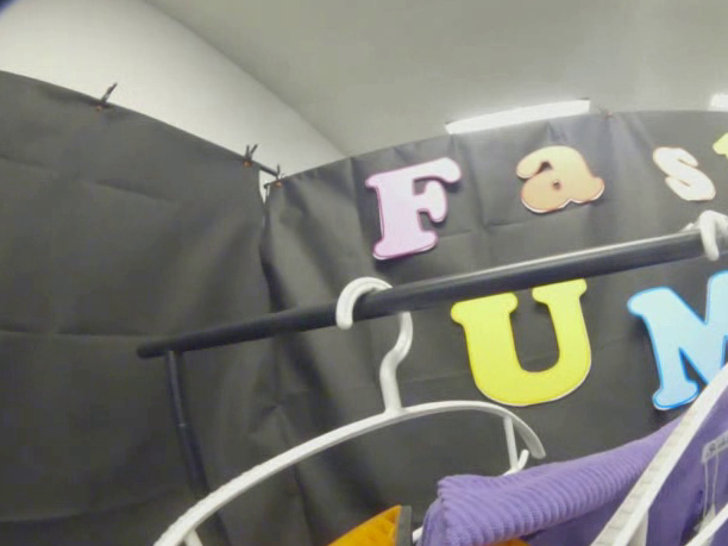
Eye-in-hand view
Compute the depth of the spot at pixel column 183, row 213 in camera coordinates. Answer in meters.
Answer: 0.922m
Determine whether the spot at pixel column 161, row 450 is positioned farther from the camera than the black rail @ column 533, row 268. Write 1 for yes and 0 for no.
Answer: 1
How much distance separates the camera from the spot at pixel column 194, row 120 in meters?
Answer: 1.273m
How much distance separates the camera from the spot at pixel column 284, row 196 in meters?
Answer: 1.205m
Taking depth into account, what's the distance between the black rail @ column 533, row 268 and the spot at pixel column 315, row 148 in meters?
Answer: 2.401m
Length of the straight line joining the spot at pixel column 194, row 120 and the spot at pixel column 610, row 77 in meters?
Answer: 2.543m
